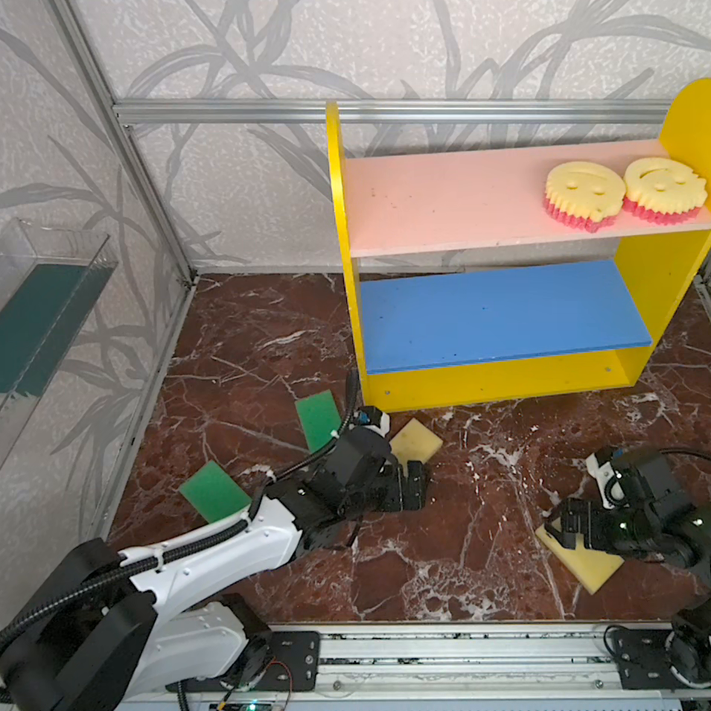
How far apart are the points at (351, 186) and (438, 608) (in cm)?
62.4
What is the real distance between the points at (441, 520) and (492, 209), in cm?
49.6
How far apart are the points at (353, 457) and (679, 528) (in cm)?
37.9
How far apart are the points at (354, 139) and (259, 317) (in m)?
0.419
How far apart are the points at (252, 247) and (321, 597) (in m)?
0.745
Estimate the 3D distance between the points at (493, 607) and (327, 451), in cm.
36.0
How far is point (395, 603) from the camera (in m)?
0.804
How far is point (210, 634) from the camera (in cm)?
59.0
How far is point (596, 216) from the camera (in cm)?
69.8
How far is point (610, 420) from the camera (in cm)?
100.2
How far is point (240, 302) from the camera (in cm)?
118.4
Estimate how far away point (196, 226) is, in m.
1.179
